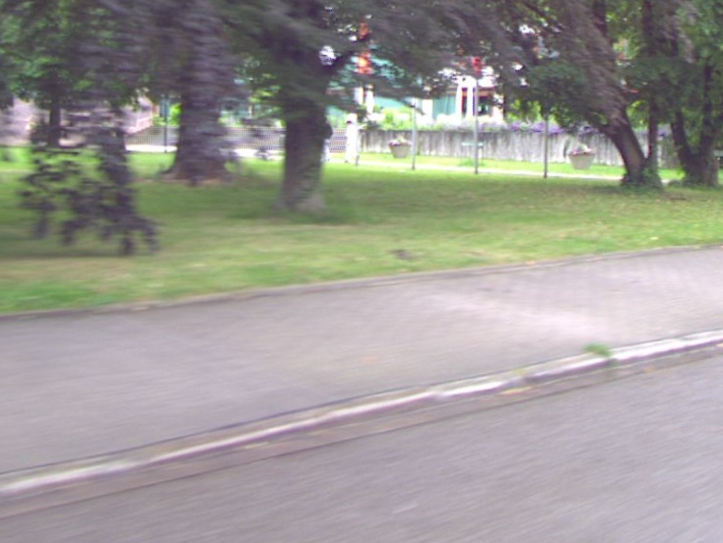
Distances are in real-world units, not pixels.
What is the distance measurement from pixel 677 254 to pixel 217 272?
6444mm

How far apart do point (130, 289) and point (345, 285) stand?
2168 millimetres

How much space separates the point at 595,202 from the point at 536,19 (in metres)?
8.10

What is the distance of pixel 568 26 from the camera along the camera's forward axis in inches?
600

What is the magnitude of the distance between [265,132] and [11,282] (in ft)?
9.48

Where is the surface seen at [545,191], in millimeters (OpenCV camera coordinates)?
(4094, -1734, 22602)

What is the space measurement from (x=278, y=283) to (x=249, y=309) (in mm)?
982

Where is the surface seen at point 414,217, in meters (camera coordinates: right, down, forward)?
(0.80, -0.81, 15.41)

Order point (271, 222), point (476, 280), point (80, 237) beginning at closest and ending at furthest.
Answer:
1. point (476, 280)
2. point (80, 237)
3. point (271, 222)

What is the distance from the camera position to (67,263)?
920 centimetres

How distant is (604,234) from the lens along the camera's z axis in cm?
1353

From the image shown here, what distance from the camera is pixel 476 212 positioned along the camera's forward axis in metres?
16.6

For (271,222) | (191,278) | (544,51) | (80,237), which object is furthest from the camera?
(544,51)

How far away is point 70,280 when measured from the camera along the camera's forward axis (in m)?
8.50

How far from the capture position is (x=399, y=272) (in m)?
10.2

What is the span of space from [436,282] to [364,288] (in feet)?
3.07

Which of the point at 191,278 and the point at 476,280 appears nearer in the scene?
the point at 191,278

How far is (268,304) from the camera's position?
8.50 metres

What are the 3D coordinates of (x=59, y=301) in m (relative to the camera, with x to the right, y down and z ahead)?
(-2.39, 0.22, 7.93)

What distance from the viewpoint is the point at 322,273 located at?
9.66m

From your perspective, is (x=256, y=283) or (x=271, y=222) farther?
(x=271, y=222)

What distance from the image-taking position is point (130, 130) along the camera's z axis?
30.7ft

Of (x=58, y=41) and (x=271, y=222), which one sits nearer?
(x=58, y=41)
